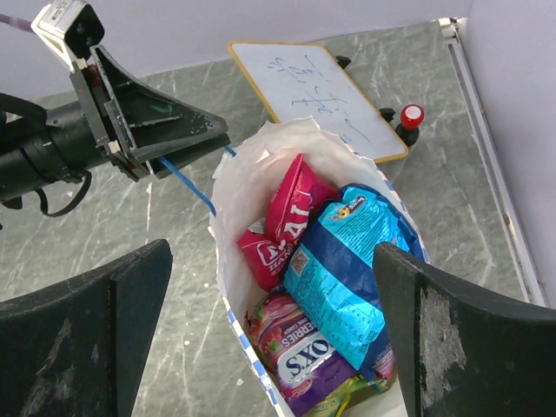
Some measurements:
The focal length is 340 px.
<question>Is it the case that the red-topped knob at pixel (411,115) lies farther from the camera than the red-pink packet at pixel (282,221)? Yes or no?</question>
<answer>Yes.</answer>
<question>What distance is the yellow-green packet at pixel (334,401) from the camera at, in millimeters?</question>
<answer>Depth: 382 mm.</answer>
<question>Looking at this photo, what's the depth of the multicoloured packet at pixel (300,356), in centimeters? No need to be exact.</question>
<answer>40 cm from the camera.</answer>
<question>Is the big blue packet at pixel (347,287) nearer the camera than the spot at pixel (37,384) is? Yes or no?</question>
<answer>No.</answer>
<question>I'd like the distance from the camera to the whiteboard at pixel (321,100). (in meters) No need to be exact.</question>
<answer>The depth is 0.56 m.</answer>
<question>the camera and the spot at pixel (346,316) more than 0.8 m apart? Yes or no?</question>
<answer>No.</answer>
